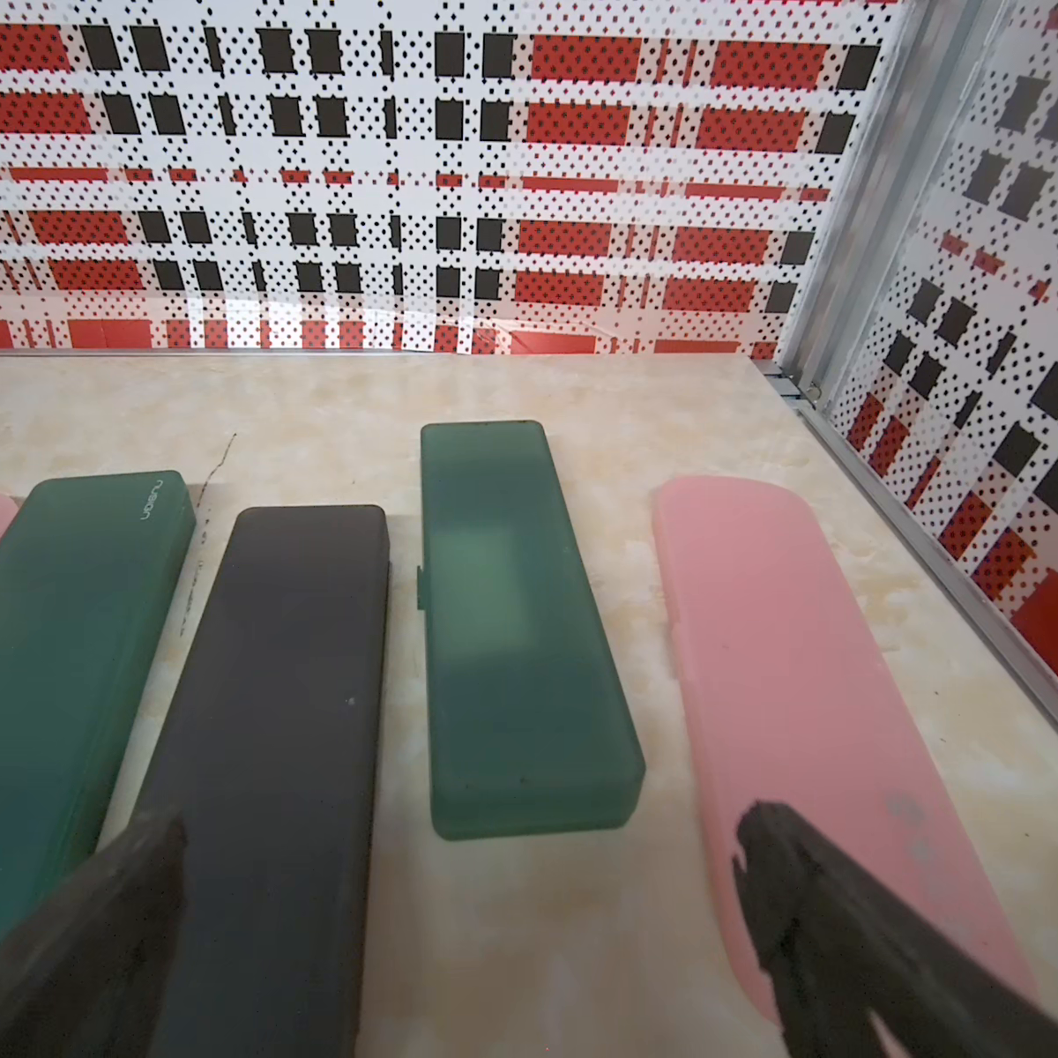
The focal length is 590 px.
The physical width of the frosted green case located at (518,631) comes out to three inches.
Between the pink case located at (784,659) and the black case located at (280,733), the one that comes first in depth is the black case.
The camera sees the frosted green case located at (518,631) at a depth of nine inches.
